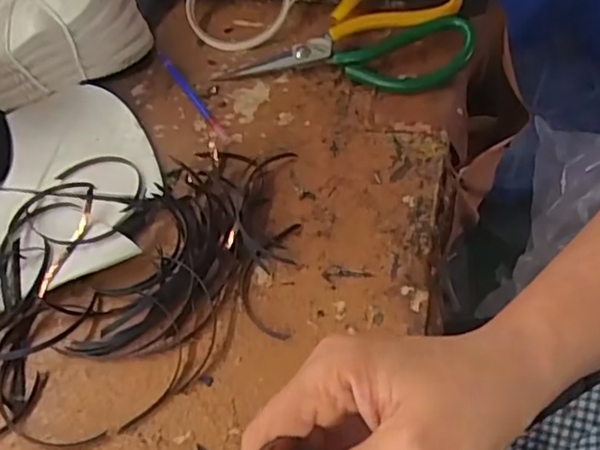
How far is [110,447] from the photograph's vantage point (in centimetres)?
33.1

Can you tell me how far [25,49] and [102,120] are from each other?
0.07m

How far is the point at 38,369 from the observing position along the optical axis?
1.184 ft

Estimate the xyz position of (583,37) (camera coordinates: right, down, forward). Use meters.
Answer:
(0.638, -0.420, 1.381)

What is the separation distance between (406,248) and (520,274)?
2.156ft

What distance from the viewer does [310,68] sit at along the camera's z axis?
0.47 m

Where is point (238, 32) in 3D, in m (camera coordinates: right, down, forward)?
(-0.049, -0.154, 0.514)

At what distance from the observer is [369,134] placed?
43.5 centimetres

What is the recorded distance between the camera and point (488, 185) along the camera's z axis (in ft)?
1.87

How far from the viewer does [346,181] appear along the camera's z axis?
0.41m

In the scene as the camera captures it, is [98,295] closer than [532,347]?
No

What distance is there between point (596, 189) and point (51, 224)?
81.1cm

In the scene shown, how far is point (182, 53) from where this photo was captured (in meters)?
0.50

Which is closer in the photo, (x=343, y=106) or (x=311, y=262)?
(x=311, y=262)

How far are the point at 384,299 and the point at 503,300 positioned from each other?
2.586 ft

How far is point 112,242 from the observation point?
39.1 cm

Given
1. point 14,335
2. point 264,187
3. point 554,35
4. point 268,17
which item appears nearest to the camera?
point 14,335

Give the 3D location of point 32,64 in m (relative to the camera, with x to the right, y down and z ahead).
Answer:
(-0.188, -0.112, 0.456)

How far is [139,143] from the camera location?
17.78 inches

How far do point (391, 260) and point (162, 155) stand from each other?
7.20 inches

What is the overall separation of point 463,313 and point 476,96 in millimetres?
578

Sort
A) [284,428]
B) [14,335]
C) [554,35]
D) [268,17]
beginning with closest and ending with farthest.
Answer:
1. [284,428]
2. [14,335]
3. [268,17]
4. [554,35]
